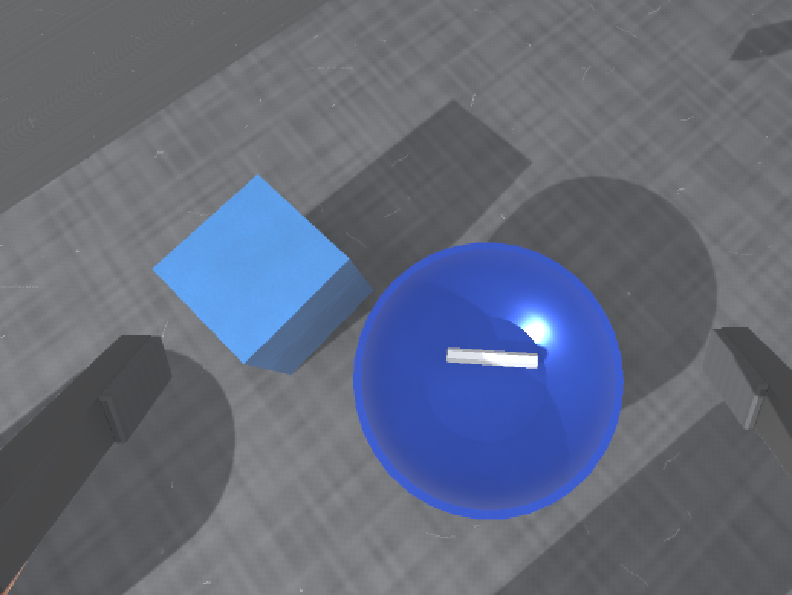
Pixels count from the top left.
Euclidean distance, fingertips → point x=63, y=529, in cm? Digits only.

21.4

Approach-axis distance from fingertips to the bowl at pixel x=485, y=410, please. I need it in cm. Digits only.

8.4

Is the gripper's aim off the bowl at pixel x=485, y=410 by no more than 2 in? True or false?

False

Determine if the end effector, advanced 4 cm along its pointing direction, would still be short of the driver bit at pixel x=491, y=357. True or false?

True

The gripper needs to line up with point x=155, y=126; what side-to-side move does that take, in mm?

147 left

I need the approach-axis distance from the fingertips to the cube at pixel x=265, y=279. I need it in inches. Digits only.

3.3

